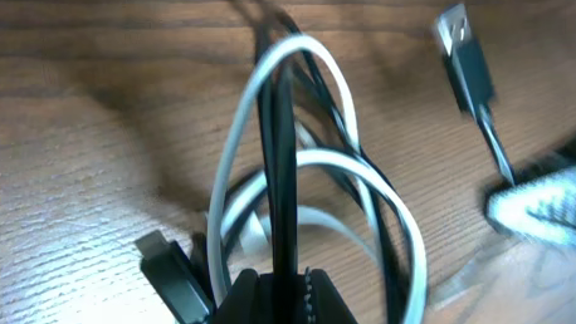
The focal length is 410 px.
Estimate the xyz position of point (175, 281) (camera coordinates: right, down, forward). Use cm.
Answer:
(-5.1, 5.4, 18.6)

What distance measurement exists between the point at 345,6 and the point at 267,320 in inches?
7.45

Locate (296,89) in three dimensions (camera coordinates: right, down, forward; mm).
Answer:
(4, -38, 215)

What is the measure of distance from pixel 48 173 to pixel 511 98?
30.5 centimetres

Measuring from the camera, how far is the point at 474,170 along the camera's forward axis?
0.955 ft

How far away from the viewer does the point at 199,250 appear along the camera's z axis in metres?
0.197

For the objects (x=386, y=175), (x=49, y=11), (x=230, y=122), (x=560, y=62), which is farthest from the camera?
(x=560, y=62)

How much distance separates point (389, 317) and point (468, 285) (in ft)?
0.252

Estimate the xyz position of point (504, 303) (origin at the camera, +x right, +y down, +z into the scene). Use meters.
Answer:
(0.172, 0.112, 0.325)

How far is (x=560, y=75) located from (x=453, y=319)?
21.7 centimetres

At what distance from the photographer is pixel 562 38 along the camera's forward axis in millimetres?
333

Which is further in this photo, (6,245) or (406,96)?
(406,96)

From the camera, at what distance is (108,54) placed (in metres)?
0.169

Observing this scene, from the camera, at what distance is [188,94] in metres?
0.187

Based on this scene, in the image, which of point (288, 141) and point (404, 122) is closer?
point (288, 141)

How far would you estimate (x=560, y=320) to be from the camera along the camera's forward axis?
37.0 cm

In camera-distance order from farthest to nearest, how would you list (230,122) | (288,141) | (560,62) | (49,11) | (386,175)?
(560,62), (386,175), (230,122), (49,11), (288,141)

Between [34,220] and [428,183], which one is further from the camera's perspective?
[428,183]

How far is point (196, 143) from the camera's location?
0.626 feet

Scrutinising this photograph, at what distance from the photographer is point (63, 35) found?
0.160m

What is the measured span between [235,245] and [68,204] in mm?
78

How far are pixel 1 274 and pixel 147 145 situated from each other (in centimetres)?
7.4

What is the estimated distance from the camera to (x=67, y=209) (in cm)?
16.7
